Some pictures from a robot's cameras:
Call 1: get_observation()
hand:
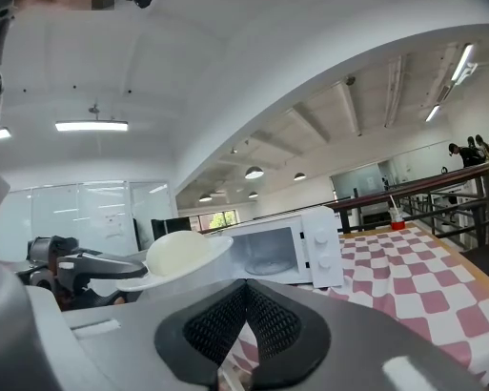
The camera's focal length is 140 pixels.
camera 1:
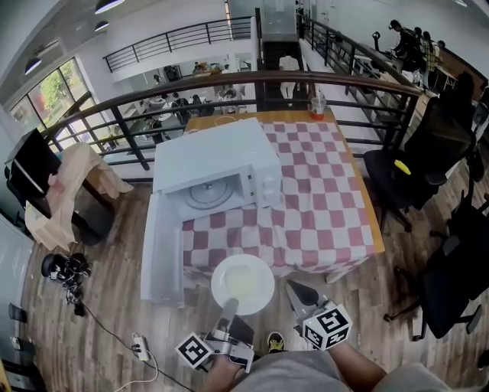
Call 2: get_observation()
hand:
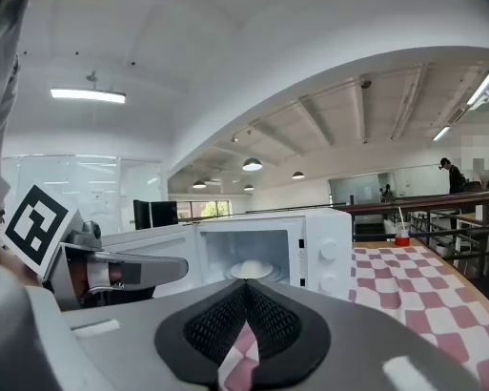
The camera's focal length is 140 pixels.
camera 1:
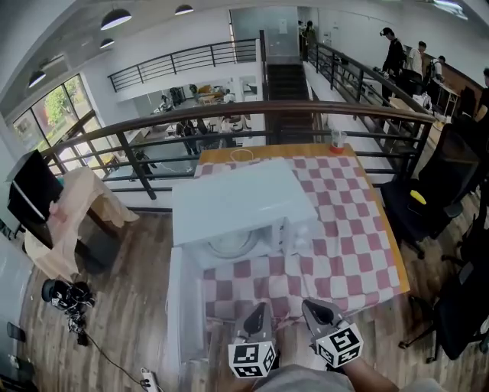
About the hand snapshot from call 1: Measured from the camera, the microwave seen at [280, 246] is 0.7 m away.
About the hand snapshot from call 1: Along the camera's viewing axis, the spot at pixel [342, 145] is 4.5 m out.
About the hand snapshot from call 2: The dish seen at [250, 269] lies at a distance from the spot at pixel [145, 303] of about 0.4 m.
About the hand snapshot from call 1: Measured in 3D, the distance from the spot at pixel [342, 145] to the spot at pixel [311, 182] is 1.8 m.
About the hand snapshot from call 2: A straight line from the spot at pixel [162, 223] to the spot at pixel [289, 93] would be 2.1 m long.
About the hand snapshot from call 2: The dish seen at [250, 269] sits 0.5 m from the camera.
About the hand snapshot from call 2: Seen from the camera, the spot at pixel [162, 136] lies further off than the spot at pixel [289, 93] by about 1.8 m.
